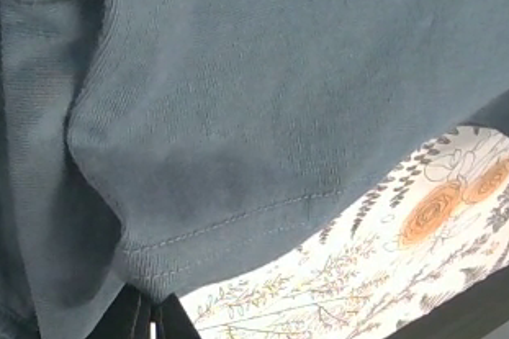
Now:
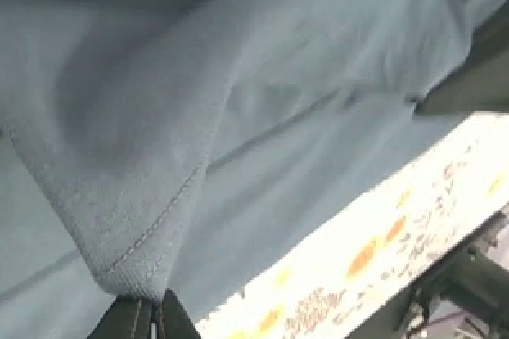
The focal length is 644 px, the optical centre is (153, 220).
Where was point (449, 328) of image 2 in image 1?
out of view
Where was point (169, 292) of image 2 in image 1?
on the gripper
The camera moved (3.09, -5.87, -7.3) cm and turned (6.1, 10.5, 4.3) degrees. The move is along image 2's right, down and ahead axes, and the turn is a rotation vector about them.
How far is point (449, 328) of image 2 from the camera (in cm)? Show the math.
Same point in image 1: out of view, so can't triangulate
Depth by eye ≈ 76.9 cm
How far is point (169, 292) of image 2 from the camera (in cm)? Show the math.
Same point in image 1: it moves with the camera, so can't triangulate
Depth by eye ≈ 14.0 cm
